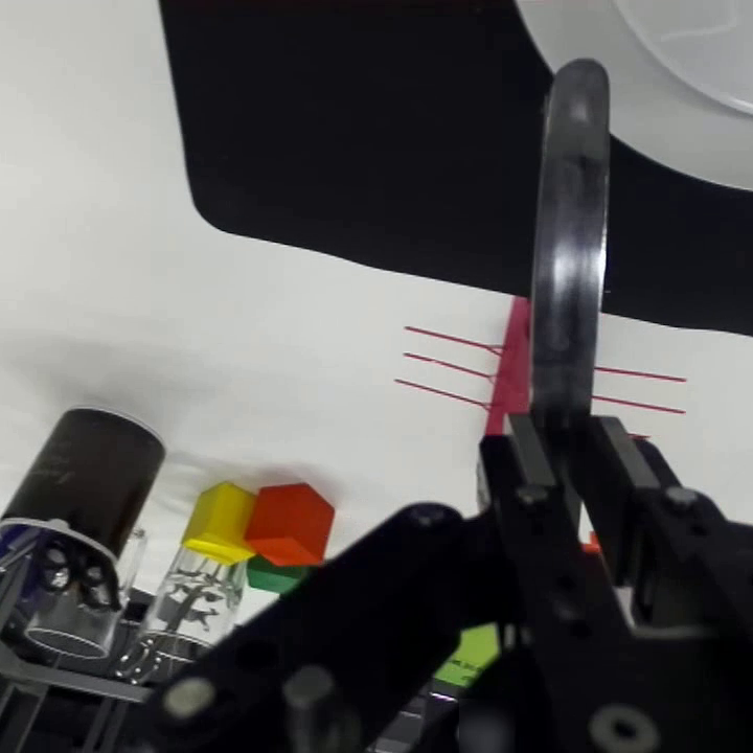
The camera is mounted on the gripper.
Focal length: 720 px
I'd like to know which is nearer the camera: the dark mug or the knife.
a) the dark mug
b) the knife
Answer:
b
Can you estimate how wide the knife actually is?
a) 16 mm
b) 30 mm
Answer:
a
What is the longest dimension of the knife?
a) 149 mm
b) 280 mm
c) 79 mm
Answer:
c
